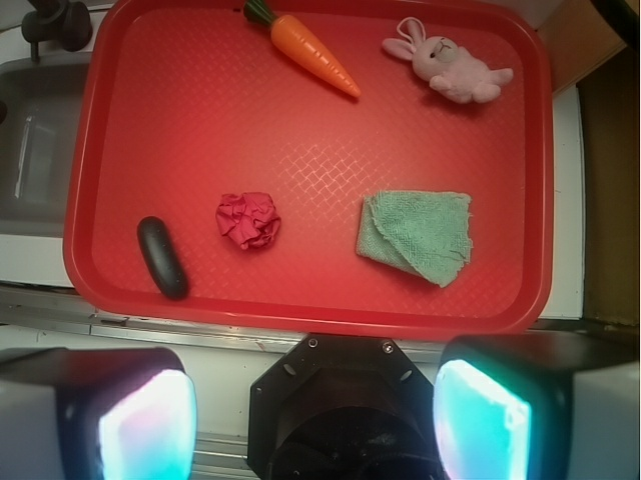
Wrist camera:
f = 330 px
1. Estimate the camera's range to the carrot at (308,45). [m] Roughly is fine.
0.28 meters
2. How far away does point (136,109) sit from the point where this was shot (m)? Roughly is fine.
0.30 meters
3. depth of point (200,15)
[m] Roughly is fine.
0.30 meters
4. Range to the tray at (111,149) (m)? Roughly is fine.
0.30 meters
